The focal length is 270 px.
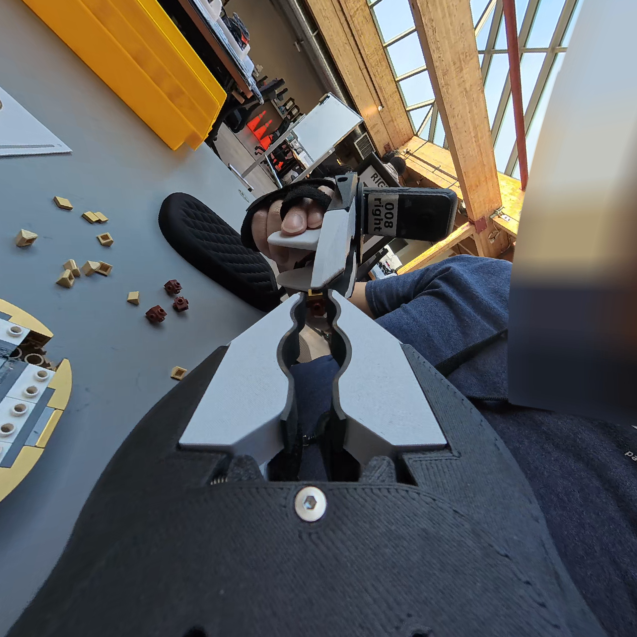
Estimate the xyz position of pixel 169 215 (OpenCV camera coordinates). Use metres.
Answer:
(-0.157, -0.108, 0.280)

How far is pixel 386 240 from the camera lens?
817 millimetres

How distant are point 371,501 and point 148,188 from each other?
371 mm

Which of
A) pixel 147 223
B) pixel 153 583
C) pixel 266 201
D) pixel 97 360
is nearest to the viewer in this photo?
pixel 153 583

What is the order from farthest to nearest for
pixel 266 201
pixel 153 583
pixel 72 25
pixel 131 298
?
pixel 72 25 → pixel 266 201 → pixel 131 298 → pixel 153 583

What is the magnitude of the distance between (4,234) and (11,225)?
10 millimetres

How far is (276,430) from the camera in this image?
0.070 metres

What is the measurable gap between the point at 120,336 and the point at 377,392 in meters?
0.178

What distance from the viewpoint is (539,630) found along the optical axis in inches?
1.46

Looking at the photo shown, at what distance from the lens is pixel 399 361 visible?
8.8cm

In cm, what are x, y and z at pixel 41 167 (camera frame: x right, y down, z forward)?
(-20.5, -11.2, 19.8)

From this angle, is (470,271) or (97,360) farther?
(470,271)

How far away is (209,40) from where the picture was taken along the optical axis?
1185mm

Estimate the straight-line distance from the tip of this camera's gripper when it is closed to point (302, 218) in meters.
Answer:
0.072

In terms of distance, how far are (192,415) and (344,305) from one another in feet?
0.237

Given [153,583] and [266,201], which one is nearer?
[153,583]

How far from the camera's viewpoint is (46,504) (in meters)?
0.109

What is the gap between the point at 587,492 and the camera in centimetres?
17.2

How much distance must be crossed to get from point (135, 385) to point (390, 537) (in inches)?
6.85

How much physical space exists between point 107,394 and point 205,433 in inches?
4.88

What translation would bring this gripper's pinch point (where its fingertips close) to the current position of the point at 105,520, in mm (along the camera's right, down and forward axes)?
(-41, 53, -101)

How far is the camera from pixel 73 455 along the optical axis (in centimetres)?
12.4

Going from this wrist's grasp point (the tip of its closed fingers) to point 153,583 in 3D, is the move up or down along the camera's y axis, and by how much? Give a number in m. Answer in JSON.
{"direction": "down", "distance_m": 0.055}

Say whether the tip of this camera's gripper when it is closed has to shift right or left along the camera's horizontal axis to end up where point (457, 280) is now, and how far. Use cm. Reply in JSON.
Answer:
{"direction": "right", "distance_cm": 17.5}

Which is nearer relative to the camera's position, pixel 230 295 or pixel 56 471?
pixel 56 471

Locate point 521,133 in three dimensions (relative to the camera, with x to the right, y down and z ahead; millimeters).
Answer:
(3256, -2968, 4296)

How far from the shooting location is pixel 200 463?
0.061 m
